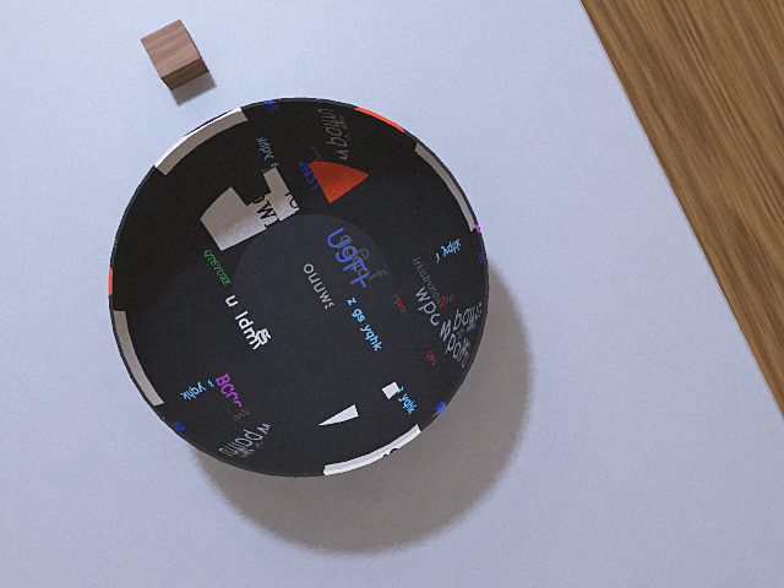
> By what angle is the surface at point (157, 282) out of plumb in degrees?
30
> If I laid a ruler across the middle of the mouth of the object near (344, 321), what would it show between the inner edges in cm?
14.7
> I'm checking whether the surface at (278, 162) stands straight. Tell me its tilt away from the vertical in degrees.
38
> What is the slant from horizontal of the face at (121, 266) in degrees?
86
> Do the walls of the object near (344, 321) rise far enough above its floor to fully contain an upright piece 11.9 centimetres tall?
Nope.
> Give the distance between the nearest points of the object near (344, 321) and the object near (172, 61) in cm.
5.0
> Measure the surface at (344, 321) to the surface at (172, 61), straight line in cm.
14.1
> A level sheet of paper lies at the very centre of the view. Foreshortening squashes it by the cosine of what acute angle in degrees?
3
